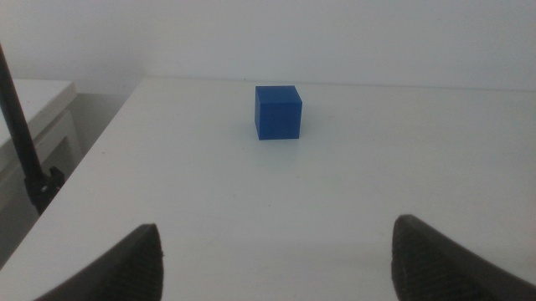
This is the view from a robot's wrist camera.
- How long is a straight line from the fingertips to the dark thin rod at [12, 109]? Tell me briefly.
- 420 mm, roughly.
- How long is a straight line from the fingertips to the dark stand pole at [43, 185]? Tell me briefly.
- 448 mm, roughly.
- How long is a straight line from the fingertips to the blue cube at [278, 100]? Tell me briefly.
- 340 mm, roughly.
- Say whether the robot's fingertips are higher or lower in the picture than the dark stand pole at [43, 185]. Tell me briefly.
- In the picture, the robot's fingertips appear lower than the dark stand pole at [43, 185].
